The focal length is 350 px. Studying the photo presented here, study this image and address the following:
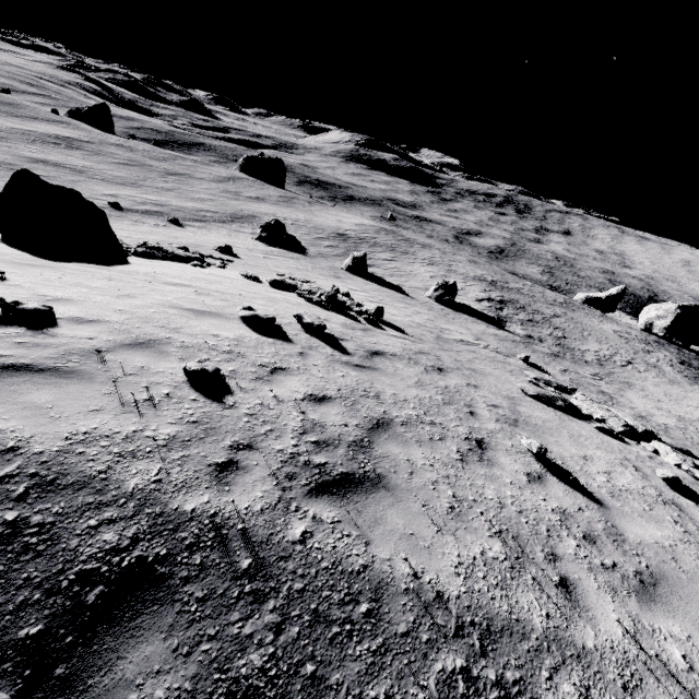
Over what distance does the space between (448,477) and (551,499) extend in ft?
6.40

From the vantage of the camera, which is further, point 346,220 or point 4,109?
point 4,109

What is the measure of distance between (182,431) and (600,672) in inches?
189

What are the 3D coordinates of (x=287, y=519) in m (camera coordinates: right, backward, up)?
(-0.61, -3.48, -1.69)

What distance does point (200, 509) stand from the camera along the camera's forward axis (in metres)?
3.24

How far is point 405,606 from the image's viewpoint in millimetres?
3172

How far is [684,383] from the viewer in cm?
3030

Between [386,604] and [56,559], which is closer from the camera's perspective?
[56,559]

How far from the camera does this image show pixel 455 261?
5491cm

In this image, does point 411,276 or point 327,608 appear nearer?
point 327,608

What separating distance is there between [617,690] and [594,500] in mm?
3556

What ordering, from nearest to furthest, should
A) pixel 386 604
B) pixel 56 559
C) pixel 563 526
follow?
pixel 56 559 → pixel 386 604 → pixel 563 526

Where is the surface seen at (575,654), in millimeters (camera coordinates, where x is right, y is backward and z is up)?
(2151, -3334, -2912)

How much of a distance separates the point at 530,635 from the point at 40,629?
13.1 feet

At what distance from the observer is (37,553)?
261 cm

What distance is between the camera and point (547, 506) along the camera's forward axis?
550cm

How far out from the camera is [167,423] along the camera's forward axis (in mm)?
4098

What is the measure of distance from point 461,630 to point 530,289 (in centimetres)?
5611

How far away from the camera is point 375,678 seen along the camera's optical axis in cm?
270

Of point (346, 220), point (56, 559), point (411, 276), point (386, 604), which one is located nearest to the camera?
point (56, 559)

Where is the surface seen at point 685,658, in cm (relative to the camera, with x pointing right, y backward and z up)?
(346, -360, -318)

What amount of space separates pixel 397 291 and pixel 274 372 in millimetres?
25948

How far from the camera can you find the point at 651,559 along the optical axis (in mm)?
5004
